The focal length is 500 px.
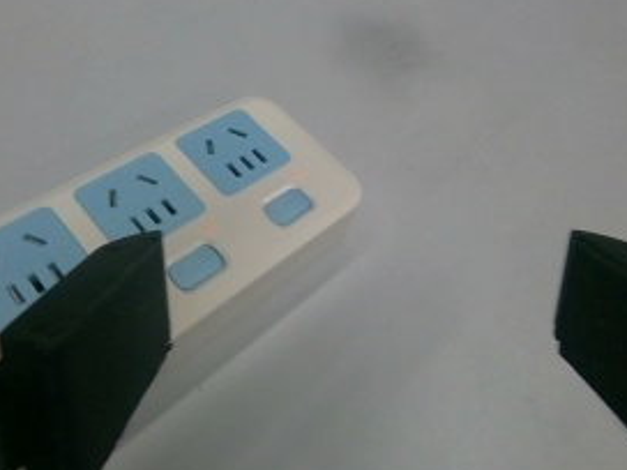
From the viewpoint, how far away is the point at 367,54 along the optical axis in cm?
29.0

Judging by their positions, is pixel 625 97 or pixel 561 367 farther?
pixel 625 97

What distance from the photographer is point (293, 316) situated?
0.642 feet

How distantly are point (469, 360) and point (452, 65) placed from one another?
0.601 ft

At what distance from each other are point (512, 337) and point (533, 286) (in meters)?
0.030

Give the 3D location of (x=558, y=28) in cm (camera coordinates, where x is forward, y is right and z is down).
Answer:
(34.4, 17.2, -14.5)

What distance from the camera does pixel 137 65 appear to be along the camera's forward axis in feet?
0.824

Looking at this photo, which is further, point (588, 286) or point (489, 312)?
point (489, 312)

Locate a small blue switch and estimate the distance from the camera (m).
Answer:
[286,206], 0.187 m

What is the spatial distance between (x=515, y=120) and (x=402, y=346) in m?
0.160

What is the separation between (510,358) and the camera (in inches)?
8.01

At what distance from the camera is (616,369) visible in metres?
0.080

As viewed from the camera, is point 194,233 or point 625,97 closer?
point 194,233

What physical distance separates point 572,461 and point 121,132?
0.231 metres

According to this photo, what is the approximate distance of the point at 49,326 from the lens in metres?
0.067

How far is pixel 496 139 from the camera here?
0.271 m

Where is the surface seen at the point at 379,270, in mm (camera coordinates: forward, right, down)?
(214, 28, 15)

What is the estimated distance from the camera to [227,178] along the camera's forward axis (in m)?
0.188
